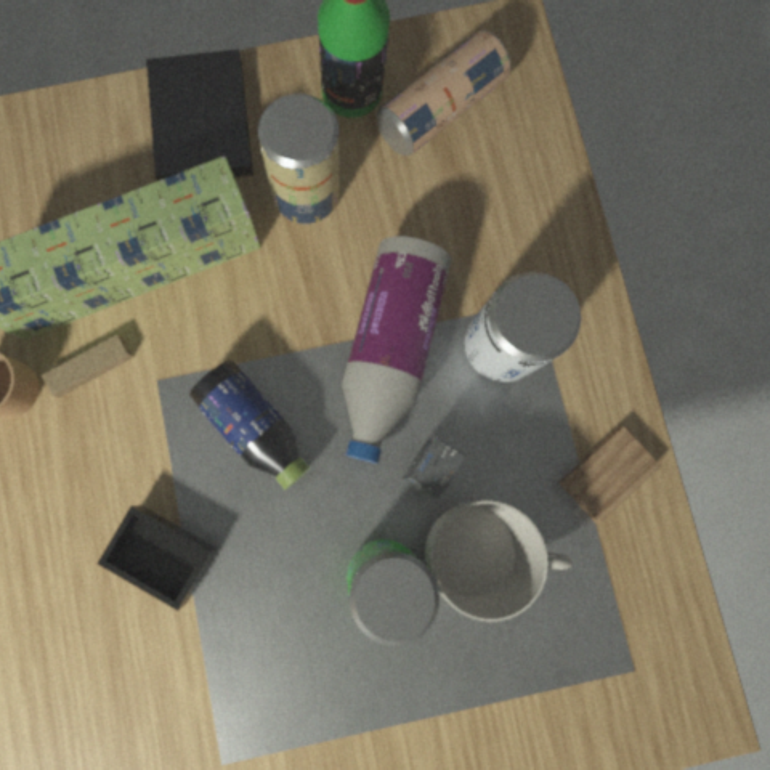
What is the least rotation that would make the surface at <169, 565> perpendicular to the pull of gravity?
0 degrees.
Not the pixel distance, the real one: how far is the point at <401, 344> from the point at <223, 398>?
161 millimetres.
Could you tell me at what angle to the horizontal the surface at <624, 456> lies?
0 degrees.
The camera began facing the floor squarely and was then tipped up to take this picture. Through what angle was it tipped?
10 degrees.
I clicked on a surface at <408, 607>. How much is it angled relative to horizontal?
0 degrees.
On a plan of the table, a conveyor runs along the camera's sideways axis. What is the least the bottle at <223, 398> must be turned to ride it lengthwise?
48 degrees.
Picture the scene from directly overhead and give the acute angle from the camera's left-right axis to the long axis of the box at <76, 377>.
30 degrees.
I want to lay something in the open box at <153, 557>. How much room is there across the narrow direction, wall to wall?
46 millimetres.
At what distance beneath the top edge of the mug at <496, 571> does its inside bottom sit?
70 millimetres.
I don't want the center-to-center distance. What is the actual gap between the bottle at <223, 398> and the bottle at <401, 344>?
34 millimetres.
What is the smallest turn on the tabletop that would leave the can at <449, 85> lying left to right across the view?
41 degrees.
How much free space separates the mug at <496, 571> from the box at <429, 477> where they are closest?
15 millimetres.
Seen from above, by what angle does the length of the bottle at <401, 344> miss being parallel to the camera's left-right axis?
76 degrees.
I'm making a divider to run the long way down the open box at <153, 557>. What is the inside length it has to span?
71 millimetres.
